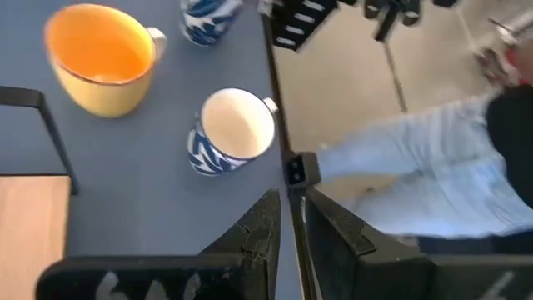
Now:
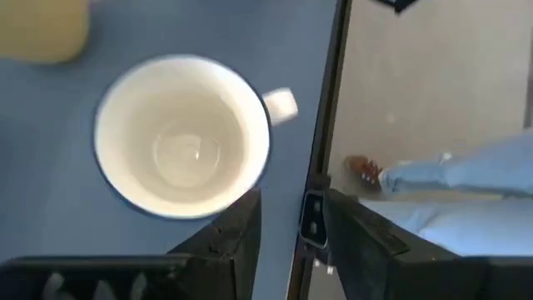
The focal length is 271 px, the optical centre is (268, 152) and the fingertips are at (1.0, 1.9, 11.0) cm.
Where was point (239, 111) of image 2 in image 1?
[252, 119]
